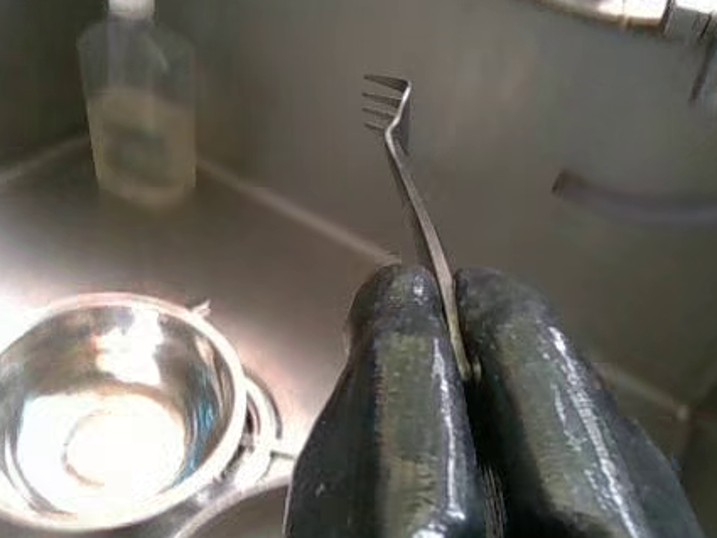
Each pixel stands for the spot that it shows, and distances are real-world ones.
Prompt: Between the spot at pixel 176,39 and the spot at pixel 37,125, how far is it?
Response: Estimated: 14.4 centimetres.

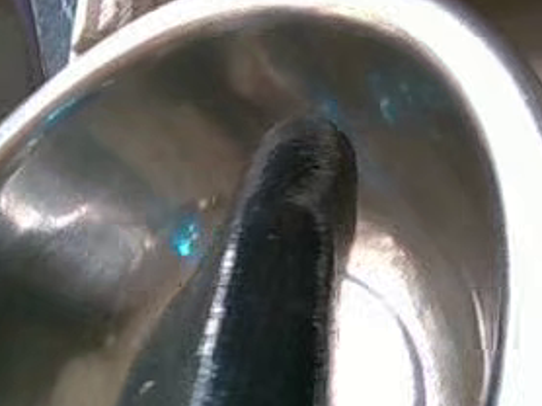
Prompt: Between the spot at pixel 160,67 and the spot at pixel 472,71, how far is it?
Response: Estimated: 6.3 centimetres.

